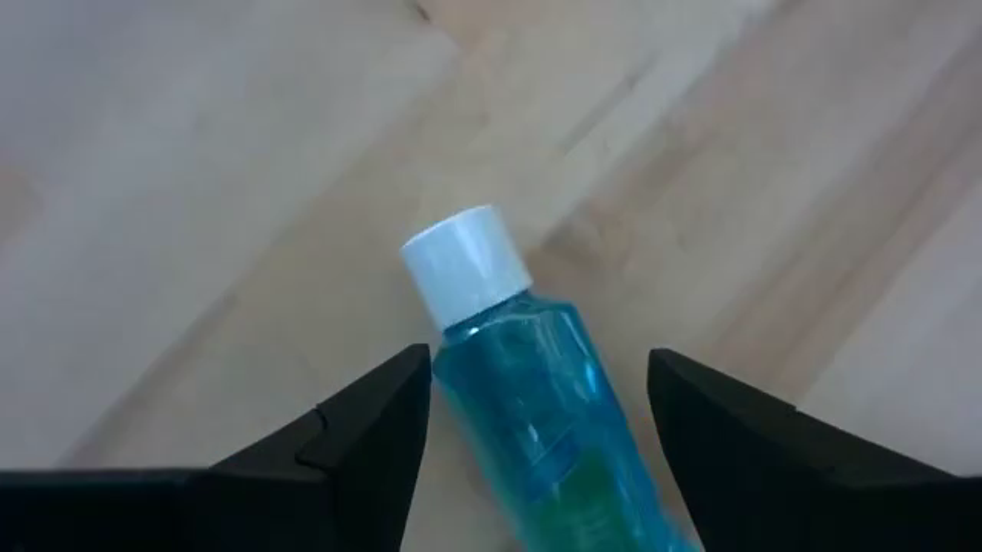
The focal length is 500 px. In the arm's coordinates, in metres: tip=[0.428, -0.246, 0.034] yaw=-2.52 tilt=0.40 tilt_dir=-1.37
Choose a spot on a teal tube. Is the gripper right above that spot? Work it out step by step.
Teal tube: pixel (528, 390)
Spot straight below the gripper: (541, 367)
Offset right in the picture ≈ -0.005 m
Offset up in the picture ≈ -0.003 m
Picture right, in the arm's axes = (cos(yaw), sin(yaw)) = (cos(-2.52), sin(-2.52)) = (-0.813, -0.582)
Picture up, in the arm's axes = (-sin(yaw), cos(yaw)) = (0.582, -0.813)
Move = offset right × picture right + offset up × picture up = -0.005 × (-0.813, -0.582) + (-0.003) × (0.582, -0.813) = (0.002, 0.005) m
Target = tip + move = (0.428, -0.246) + (0.002, 0.005) = (0.430, -0.241) m
Length of the move = √(0.002² + 0.005²) = 0.005 m
Lined up (within 0.02 m)? 0.005 < 0.02, so yes
